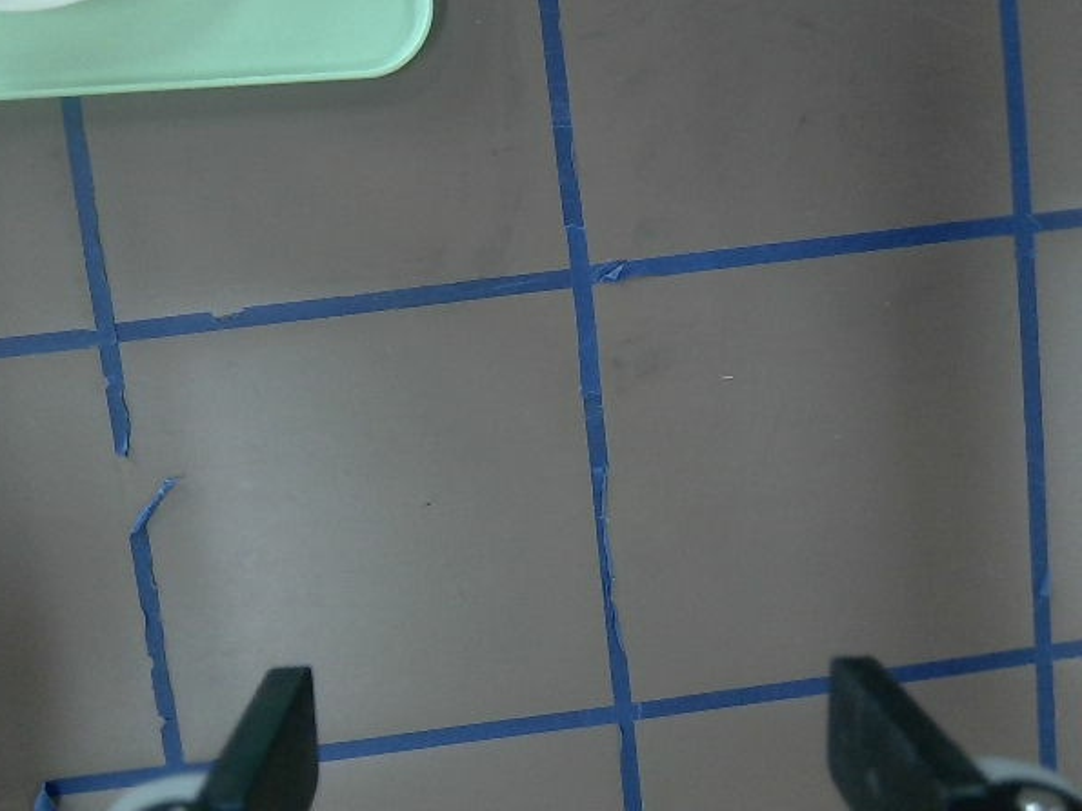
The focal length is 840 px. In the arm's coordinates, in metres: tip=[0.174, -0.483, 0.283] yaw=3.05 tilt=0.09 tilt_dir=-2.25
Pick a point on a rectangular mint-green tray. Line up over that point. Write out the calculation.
Rectangular mint-green tray: pixel (228, 11)
Going straight down, the gripper lands at: (506, 469)
Error right in the image ≈ -0.132 m
Error up in the image ≈ 0.233 m
Image right, in the arm's axes = (cos(yaw), sin(yaw)) = (cos(3.05), sin(3.05)) = (-0.996, 0.091)
Image up, in the arm's axes = (-sin(yaw), cos(yaw)) = (-0.091, -0.996)
Move = error right × image right + error up × image up = -0.132 × (-0.996, 0.091) + 0.233 × (-0.091, -0.996) = (0.110, -0.244) m
Target = tip + move = (0.174, -0.483) + (0.110, -0.244) = (0.284, -0.727) m
Distance to move = √(0.110² + (-0.244)²) = 0.268 m
Lined up already (within 0.02 m)? 0.268 ≥ 0.02, so no
